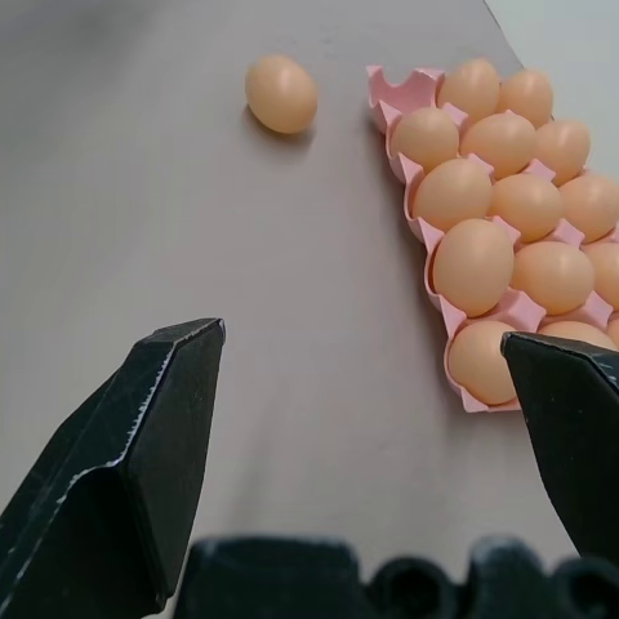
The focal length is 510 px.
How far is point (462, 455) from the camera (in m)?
0.241
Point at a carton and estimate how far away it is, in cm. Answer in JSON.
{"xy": [392, 88], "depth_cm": 33.5}
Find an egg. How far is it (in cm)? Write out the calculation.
Pixel: (283, 93)
Edges: (281, 56), (281, 134)
Apparent size = 134 - 56 = 78 px
Real size ≈ 4.5 cm
Distance from the camera = focal length * real size / apparent size = 510 * 4.5 / 78 = 29.4 cm
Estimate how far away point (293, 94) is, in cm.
28.5
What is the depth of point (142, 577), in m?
0.067
